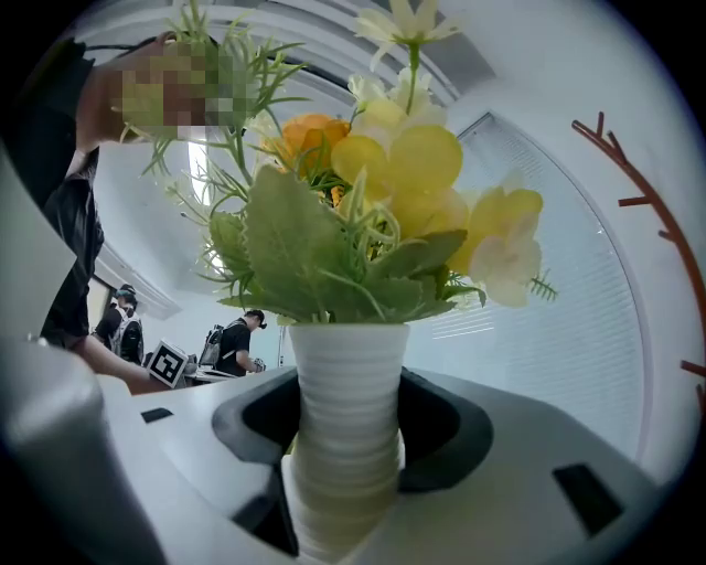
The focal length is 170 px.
the spot at (472, 366) depth from viewpoint ... 50.2 cm
nearer of the spot at (492, 366) and the spot at (421, 355) ... The spot at (492, 366)
d(the spot at (421, 355), the spot at (472, 366)) ... 24.2 cm
distance camera to the spot at (477, 308) ... 53.9 cm
how much farther the spot at (441, 332) is than the spot at (479, 344) ... 14.6 cm
the spot at (492, 366) ↔ the spot at (493, 179) distance ... 73.5 cm
the spot at (493, 179) depth (from camera) ... 51.0 cm
3D distance between the spot at (441, 332) and the spot at (479, 344) ... 16.8 cm
